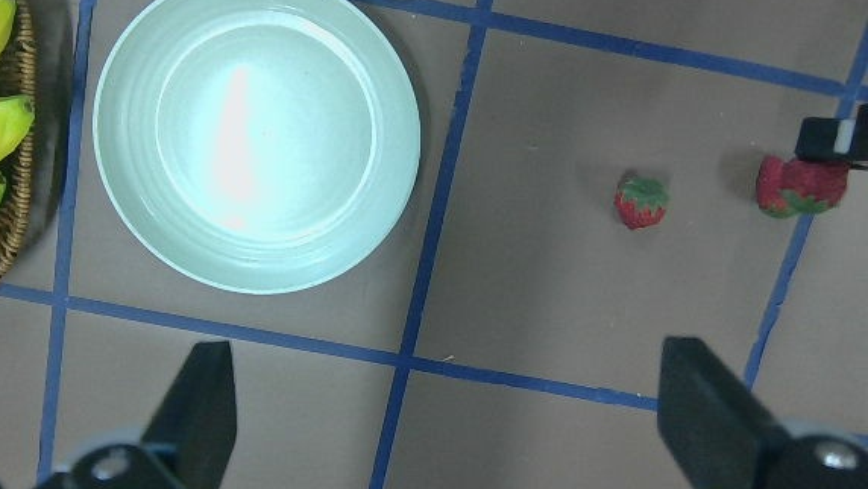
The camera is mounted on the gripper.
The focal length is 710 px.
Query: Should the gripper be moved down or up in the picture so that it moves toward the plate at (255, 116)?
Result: Up.
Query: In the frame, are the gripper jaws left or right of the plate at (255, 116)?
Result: Right.
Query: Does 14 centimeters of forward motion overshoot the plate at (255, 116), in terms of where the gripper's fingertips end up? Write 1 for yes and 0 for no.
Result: 0
